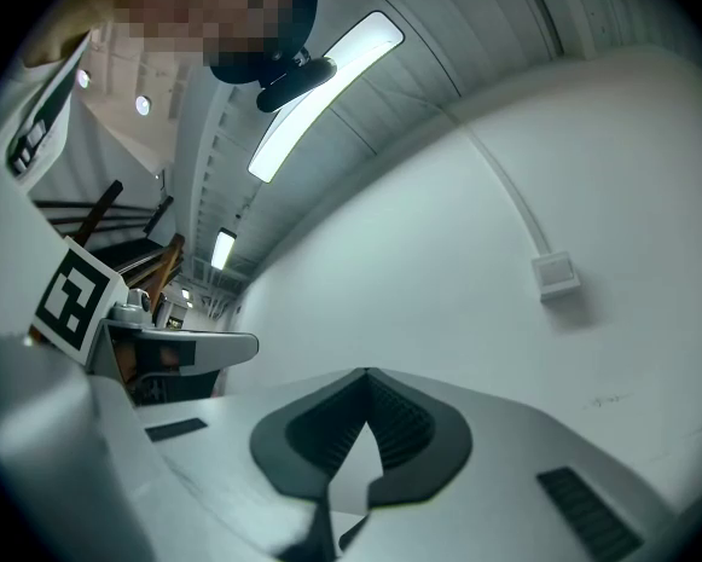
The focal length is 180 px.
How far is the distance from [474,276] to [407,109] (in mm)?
1223

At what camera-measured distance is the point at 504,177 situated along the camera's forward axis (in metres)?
0.406

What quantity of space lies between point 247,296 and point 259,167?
2.117m

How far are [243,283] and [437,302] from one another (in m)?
3.728

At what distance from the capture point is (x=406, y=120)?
3.128 ft

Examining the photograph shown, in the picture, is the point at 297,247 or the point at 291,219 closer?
the point at 297,247

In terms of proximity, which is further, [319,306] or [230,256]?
[230,256]

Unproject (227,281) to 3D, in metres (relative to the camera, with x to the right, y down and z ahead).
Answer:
(-2.469, 0.014, 3.317)

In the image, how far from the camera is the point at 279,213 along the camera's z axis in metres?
1.853

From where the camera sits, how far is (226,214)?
191.6 cm

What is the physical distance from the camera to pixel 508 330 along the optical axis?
0.990ft

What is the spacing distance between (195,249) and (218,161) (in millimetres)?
2016

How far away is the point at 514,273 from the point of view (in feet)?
1.074

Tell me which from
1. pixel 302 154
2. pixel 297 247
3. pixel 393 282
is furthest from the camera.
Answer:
pixel 297 247

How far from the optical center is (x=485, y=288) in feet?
1.220

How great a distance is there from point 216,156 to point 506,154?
6.672 feet

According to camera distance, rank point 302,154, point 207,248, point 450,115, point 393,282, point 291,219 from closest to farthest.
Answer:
point 393,282 < point 450,115 < point 302,154 < point 291,219 < point 207,248

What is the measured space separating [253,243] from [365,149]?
1.945 metres

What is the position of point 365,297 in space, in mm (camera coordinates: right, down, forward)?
(54, 64, 679)

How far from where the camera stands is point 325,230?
4.054ft

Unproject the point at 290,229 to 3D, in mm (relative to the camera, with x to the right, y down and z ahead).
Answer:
(-718, -608, 2065)

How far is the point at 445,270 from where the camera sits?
47.4 centimetres
